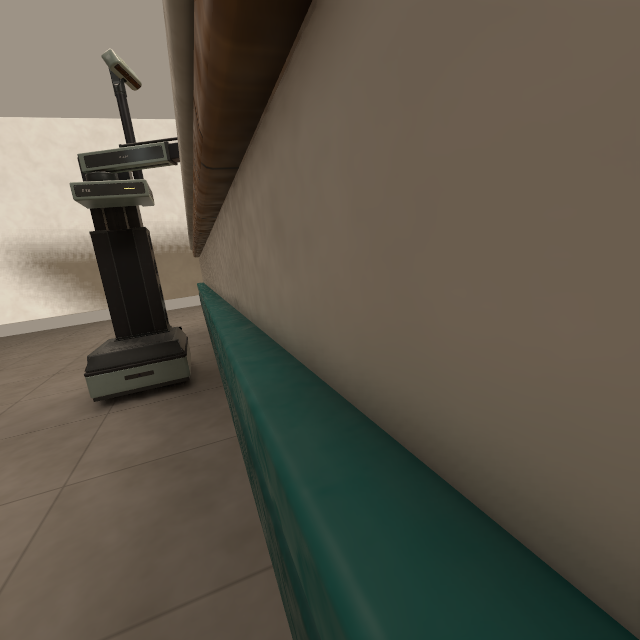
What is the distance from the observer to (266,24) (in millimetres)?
241

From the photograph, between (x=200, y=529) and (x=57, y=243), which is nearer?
(x=200, y=529)

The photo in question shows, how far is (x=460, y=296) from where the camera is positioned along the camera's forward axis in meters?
0.129

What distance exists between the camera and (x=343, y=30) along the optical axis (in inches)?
6.72

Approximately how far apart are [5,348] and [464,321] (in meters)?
5.641

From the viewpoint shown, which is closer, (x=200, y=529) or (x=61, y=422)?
(x=200, y=529)

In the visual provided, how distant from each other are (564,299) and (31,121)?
428.73 inches

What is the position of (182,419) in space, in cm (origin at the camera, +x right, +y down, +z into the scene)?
(-59.6, 43.2, 145.1)

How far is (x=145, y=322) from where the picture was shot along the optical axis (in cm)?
206.8

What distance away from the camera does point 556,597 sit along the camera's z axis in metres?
0.104

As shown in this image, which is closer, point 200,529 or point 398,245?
point 398,245

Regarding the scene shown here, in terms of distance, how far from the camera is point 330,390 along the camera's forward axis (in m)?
0.285

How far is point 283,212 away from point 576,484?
29.9 centimetres

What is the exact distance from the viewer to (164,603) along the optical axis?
64.4 centimetres

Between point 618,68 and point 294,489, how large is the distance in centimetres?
18.9

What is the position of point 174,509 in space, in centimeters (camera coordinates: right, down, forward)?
(-39.1, 50.9, 89.9)

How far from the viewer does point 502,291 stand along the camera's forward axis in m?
0.111

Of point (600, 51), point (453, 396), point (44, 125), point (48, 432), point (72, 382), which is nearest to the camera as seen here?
point (600, 51)

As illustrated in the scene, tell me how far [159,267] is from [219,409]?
844.0 centimetres

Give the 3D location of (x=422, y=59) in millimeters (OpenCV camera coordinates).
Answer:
(38, -97, 125)

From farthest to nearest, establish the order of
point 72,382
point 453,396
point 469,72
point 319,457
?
point 72,382
point 319,457
point 453,396
point 469,72

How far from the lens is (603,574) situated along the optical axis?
9.7cm

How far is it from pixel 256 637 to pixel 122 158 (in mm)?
2008
